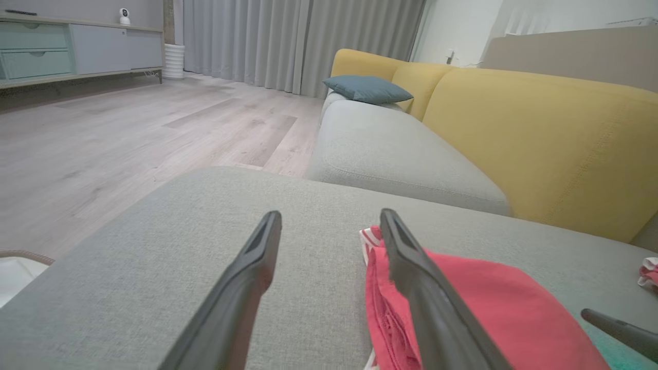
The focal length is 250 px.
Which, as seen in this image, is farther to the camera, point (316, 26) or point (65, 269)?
point (316, 26)

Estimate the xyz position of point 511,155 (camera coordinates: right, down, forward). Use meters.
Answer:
(0.571, -0.127, 0.773)

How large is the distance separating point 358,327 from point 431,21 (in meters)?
3.375

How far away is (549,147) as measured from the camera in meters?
0.642

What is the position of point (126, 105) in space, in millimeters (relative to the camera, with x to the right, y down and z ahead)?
(-1463, -659, 1765)

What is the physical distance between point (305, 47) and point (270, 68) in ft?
1.832

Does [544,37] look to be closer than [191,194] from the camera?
No

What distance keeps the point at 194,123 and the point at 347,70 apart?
1711 millimetres

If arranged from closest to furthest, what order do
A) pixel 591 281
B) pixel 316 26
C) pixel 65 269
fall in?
1. pixel 65 269
2. pixel 591 281
3. pixel 316 26

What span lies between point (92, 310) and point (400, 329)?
0.249 metres

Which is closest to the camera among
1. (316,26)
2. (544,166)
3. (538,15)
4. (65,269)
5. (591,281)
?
(65,269)

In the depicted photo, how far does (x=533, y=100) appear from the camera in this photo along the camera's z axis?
0.740m

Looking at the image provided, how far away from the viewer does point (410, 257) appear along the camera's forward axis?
7.8cm

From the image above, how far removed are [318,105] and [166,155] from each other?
219.1 cm

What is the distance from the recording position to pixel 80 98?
5.639 feet

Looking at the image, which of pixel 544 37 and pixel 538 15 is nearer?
pixel 544 37

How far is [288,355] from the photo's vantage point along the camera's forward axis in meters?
0.191

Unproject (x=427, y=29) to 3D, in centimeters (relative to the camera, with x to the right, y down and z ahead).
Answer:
(112.6, -190.5, 281.4)

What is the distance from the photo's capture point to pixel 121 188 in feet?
3.025

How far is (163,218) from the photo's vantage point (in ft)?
1.013

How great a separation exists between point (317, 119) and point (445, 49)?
4.311 ft

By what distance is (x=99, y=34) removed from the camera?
67.37 inches

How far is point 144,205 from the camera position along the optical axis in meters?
0.336
